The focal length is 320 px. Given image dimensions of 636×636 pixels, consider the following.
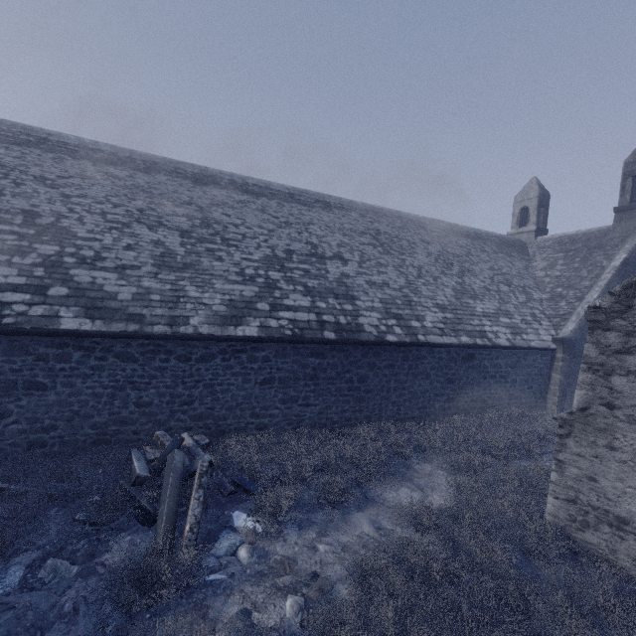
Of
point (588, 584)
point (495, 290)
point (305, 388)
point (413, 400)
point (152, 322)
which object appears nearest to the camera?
point (588, 584)

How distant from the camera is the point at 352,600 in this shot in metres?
4.05

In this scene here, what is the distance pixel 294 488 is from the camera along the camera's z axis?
5793mm

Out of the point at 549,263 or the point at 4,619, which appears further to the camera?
the point at 549,263

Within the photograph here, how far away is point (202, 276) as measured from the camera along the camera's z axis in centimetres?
869

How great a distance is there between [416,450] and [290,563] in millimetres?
4997

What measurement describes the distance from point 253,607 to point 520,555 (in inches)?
159

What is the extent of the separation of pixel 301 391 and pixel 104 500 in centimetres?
469

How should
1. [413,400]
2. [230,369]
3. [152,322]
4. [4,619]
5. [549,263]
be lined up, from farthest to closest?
[549,263] → [413,400] → [230,369] → [152,322] → [4,619]

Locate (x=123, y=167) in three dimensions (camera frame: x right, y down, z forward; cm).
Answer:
(-707, -548, 1158)

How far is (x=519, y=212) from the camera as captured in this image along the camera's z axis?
2116cm

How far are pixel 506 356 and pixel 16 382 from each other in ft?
45.5

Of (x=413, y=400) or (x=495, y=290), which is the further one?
(x=495, y=290)

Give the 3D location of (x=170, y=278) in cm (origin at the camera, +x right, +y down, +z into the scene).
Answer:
(-383, -102, 825)

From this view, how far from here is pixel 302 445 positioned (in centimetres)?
754

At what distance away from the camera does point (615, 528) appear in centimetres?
490

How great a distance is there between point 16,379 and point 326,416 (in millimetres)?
6879

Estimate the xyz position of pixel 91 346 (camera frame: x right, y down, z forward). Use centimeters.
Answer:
(-473, 59, 665)

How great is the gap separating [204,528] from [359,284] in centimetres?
799

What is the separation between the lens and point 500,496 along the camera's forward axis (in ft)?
19.5

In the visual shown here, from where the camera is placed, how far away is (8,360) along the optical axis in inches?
242

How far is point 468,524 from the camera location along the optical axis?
5.48 metres
